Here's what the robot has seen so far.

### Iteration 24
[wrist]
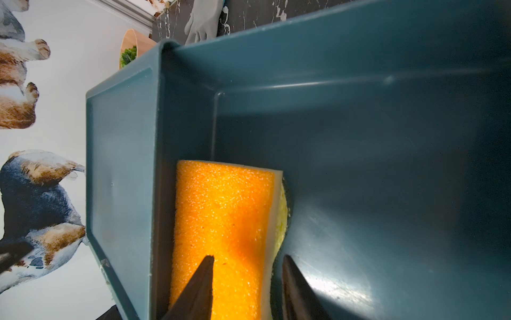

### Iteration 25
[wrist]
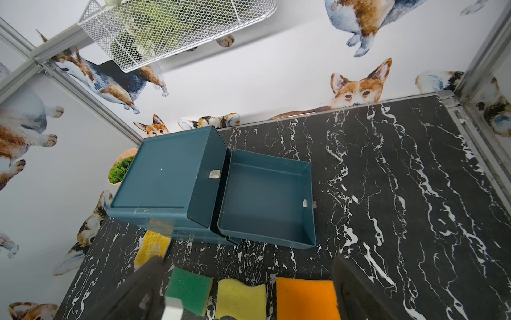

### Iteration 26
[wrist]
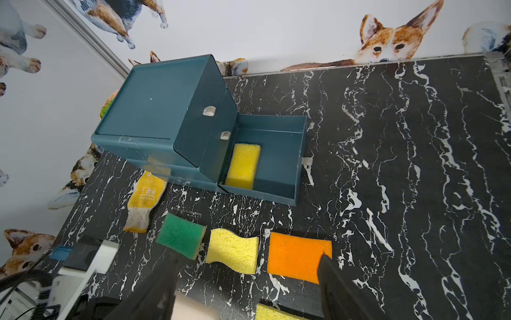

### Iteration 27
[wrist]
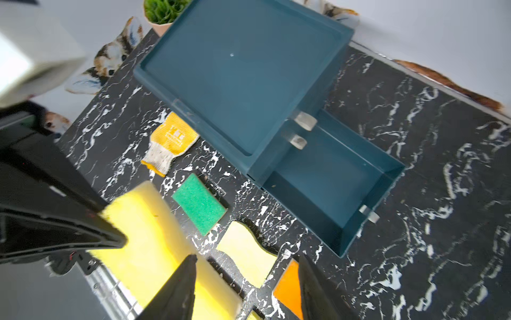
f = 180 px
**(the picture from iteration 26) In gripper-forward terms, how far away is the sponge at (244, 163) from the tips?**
34.0 centimetres from the fingertips.

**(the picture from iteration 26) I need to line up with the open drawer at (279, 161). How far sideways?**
7.4 centimetres to the right, more or less.

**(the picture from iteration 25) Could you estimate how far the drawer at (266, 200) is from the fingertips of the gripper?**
The fingertips are 36.2 centimetres from the drawer at (266, 200).

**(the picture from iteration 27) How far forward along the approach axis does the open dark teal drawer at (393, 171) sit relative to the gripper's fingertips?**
The open dark teal drawer at (393, 171) is 22.4 centimetres ahead.

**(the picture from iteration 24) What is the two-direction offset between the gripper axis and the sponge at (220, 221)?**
I'd say 1.6 centimetres to the left and 1.6 centimetres up.

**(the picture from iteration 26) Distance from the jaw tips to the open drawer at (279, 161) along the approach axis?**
Approximately 33.9 centimetres.

